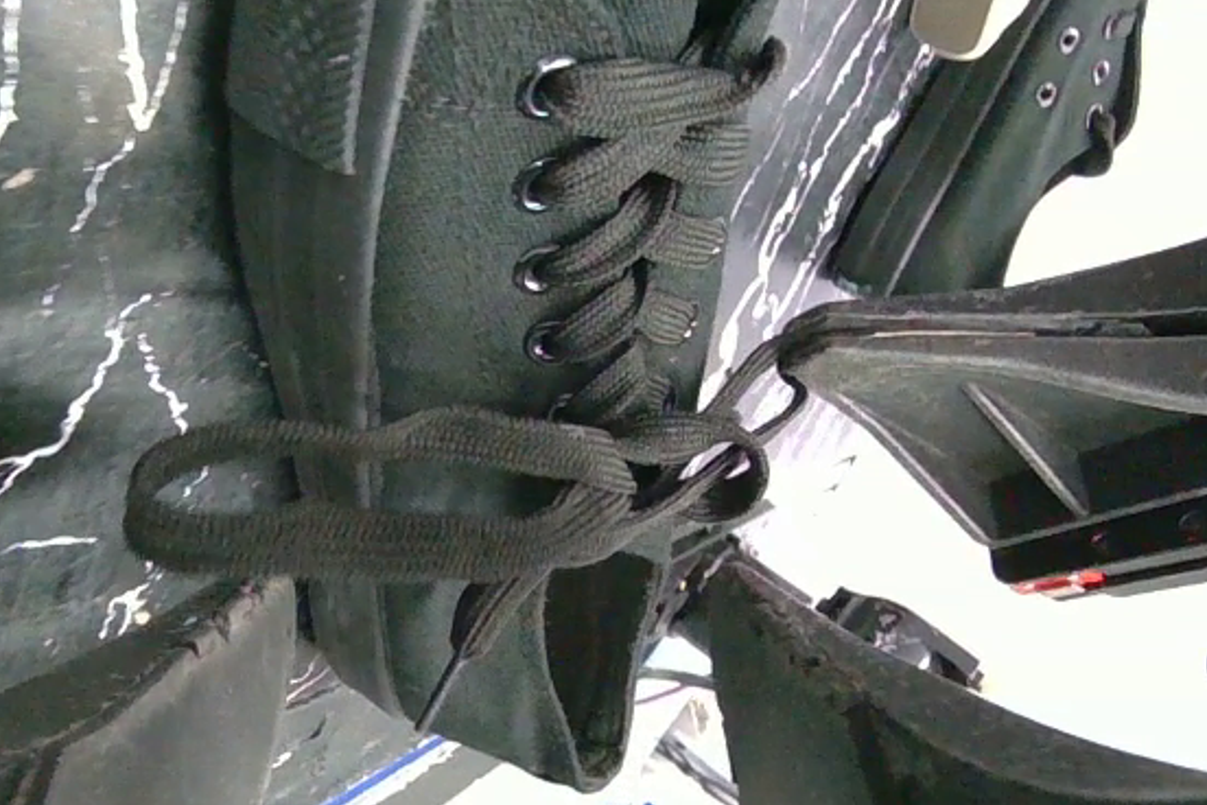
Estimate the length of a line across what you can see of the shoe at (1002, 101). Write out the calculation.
Real size ≈ 8.3 cm
Endpoints: (939, 64), (1110, 165)
Size in the image = √((1110 − 939)² + (165 − 64)²) = 199 px
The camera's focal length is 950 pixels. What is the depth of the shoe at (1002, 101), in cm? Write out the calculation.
Distance from the camera = focal length × real size ÷ size in the image = 950 × 8.3 ÷ 199 = 39.6 cm
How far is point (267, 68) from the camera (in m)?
0.123
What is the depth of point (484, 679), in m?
0.220
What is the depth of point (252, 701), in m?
0.126
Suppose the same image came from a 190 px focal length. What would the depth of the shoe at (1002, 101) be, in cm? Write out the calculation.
Distance from the camera = focal length × real size ÷ size in the image = 190 × 8.3 ÷ 199 = 7.9 cm
